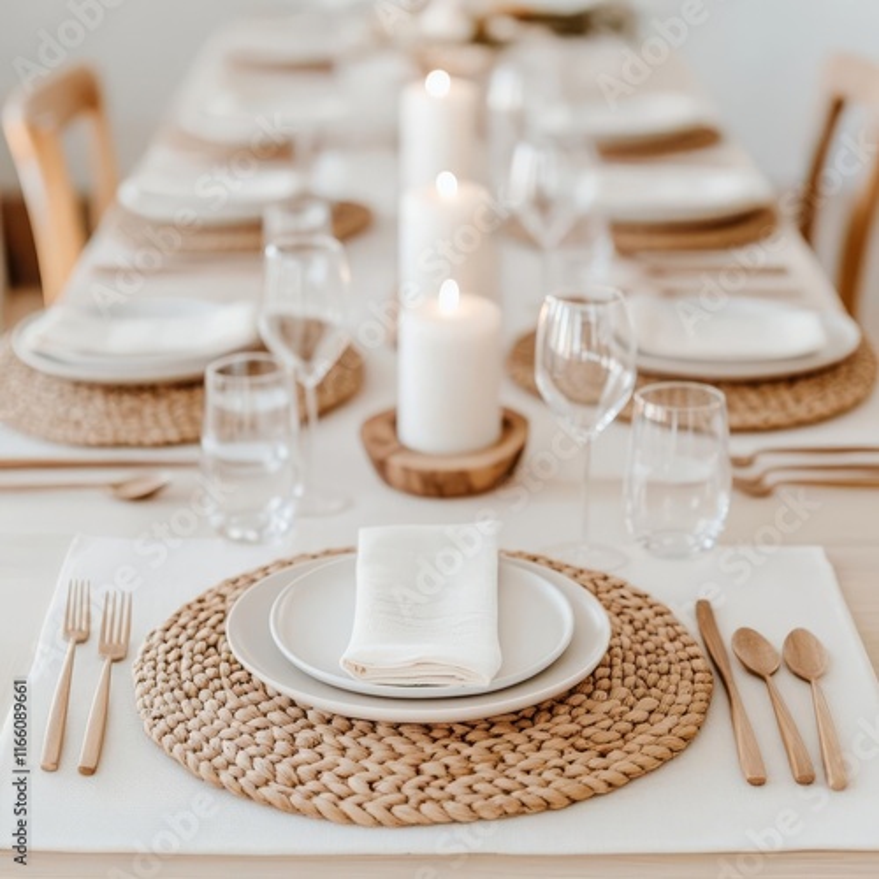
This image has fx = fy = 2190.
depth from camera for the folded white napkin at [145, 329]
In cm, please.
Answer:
204.2 cm.
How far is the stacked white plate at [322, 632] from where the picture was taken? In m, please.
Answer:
1.478 m.
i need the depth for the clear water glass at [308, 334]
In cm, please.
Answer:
178.0 cm.
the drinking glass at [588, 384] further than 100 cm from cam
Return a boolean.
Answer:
True
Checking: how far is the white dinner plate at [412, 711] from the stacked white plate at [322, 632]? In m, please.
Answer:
0.118 m.
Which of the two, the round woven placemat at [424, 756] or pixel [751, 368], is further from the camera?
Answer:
Pixel [751, 368].
